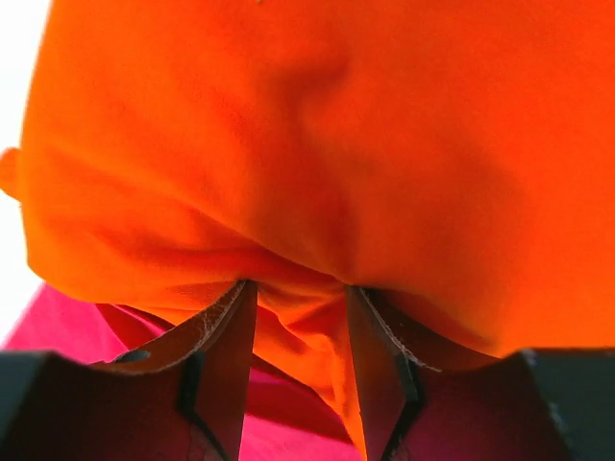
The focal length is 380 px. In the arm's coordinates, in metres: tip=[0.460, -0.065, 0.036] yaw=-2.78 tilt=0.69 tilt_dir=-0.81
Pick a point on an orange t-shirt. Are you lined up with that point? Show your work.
Orange t-shirt: pixel (413, 149)
Spot straight below the gripper: (300, 283)
Offset right in the picture ≈ 0.040 m
Offset up in the picture ≈ 0.053 m
Picture right, in the arm's axes = (cos(yaw), sin(yaw)) = (cos(-2.78), sin(-2.78)) = (-0.935, -0.354)
Picture up, in the arm's axes = (-sin(yaw), cos(yaw)) = (0.354, -0.935)
Move = offset right × picture right + offset up × picture up = 0.040 × (-0.935, -0.354) + 0.053 × (0.354, -0.935) = (-0.019, -0.064) m
Target = tip + move = (0.460, -0.065) + (-0.019, -0.064) = (0.441, -0.129) m
Distance to move = √((-0.019)² + (-0.064)²) = 0.067 m
Lined up (within 0.02 m)? 0.067 ≥ 0.02, so no
